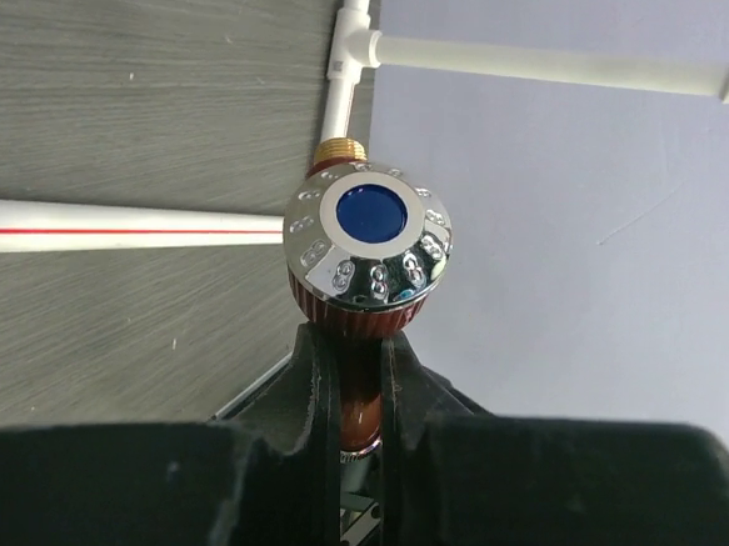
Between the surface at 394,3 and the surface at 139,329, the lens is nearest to the surface at 139,329.
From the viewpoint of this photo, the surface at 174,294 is 0.371 m away.
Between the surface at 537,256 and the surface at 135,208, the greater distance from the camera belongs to the surface at 537,256.
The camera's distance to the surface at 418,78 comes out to 0.632 m.
